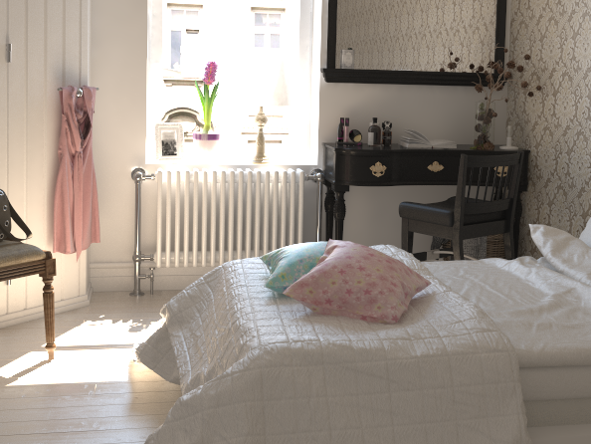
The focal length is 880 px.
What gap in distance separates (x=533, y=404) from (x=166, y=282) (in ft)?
9.38

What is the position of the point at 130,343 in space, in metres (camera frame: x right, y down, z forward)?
(-0.72, 0.53, 3.97)

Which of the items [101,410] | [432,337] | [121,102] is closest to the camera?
[432,337]

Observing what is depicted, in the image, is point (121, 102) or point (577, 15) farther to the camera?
point (121, 102)

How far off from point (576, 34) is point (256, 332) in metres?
2.62

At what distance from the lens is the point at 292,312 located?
8.66 ft

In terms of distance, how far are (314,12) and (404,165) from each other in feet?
3.59

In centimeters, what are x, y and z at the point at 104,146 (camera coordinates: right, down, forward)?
(-102, -41, 475)

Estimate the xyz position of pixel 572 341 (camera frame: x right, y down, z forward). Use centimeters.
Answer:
(77, 33, 246)

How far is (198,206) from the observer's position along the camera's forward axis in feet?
16.0

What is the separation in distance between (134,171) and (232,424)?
2818mm

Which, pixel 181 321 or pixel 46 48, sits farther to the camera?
pixel 46 48

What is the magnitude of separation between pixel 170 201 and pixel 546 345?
2.68 meters

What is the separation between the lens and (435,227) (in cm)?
419

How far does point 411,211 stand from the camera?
4274 millimetres

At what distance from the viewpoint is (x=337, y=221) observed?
4.69 metres

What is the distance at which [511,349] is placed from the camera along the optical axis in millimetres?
2317

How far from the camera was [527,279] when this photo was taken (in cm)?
319

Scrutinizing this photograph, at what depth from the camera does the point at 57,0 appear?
4187mm

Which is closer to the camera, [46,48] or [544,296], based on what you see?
[544,296]

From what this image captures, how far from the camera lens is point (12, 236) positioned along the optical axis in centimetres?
364

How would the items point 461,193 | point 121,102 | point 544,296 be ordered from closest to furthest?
point 544,296
point 461,193
point 121,102

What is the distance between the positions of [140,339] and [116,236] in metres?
0.97
